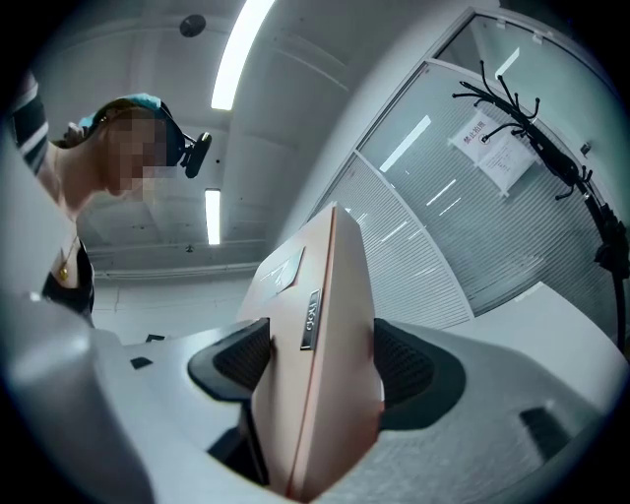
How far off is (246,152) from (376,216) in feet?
7.074

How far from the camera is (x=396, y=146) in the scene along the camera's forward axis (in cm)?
95.2

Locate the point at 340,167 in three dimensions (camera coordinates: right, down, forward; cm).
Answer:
(24.0, -82.1, 141.2)

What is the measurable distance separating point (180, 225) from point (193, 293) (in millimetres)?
1496

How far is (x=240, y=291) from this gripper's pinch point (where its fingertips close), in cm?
365.6

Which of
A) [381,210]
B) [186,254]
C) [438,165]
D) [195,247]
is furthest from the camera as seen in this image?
[186,254]

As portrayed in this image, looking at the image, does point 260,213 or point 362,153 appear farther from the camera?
point 260,213

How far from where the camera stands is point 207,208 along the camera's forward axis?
66.61 inches

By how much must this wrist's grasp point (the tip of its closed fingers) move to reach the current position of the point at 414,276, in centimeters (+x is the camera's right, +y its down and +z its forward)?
(69.8, 14.9, 82.0)

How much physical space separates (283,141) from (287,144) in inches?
3.74

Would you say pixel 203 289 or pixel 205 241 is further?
pixel 205 241

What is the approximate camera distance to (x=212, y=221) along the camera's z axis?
1.903 m

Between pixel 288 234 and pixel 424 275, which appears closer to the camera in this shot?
pixel 424 275

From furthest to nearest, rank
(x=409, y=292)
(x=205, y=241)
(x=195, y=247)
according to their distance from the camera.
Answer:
(x=205, y=241) → (x=195, y=247) → (x=409, y=292)

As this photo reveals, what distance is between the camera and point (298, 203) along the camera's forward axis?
7.029 feet

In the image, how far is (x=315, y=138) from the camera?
174.8 cm

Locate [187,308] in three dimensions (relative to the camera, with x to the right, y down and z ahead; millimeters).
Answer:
(-2689, 1274, 2381)

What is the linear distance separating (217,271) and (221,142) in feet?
7.739

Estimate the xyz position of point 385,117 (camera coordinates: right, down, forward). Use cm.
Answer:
(59.3, -112.4, 97.1)

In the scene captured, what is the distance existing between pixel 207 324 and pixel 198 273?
1063 millimetres

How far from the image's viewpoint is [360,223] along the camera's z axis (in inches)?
51.45

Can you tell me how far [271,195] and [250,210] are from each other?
55.0 cm

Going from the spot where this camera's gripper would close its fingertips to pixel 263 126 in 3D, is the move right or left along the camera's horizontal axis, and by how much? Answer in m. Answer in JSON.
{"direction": "left", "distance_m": 0.769}

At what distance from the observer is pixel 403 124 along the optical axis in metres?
0.865

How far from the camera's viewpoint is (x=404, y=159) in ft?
3.029

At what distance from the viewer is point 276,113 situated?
1.637 m

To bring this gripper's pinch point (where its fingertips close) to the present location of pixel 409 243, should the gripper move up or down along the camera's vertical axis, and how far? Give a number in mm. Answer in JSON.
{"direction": "up", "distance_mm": 80}
